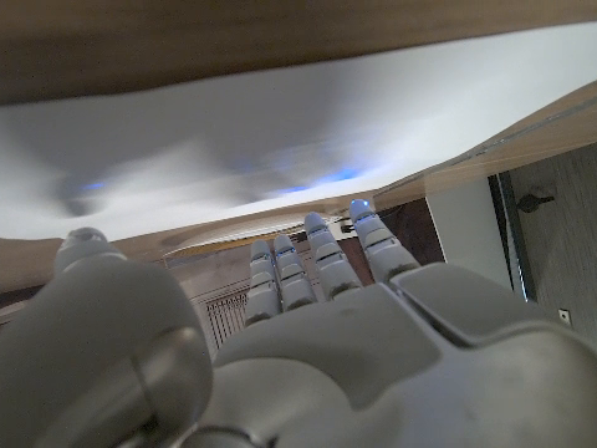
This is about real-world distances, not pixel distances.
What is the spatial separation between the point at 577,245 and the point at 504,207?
36.2 cm

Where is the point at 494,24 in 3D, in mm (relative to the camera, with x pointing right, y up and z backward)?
(44, 42, -73)

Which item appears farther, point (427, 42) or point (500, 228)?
point (500, 228)

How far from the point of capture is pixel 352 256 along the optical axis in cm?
82.1

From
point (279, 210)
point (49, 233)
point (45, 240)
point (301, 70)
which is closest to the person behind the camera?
point (301, 70)

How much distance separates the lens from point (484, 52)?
8.3 cm

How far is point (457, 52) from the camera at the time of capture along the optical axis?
0.258 feet

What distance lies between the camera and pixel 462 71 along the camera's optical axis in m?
0.09

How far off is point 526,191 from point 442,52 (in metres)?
1.96

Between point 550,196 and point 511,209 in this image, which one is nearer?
point 550,196

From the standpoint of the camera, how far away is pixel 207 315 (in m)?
0.71

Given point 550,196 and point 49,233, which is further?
point 550,196

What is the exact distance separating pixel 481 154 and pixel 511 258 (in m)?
1.87

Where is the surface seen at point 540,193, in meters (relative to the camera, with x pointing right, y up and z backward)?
(1.204, 0.138, -1.595)

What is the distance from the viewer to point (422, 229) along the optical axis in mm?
872

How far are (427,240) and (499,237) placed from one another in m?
1.23

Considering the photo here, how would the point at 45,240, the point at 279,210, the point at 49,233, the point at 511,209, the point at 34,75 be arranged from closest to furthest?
the point at 34,75
the point at 49,233
the point at 45,240
the point at 279,210
the point at 511,209

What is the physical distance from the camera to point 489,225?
1.81m

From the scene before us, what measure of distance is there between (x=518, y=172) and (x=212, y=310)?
1.77 m

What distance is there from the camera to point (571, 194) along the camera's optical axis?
4.803 ft

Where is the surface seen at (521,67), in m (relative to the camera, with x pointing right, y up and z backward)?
(0.070, 0.045, -0.100)

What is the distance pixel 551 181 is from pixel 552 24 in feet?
6.09

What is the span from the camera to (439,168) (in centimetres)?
27.6
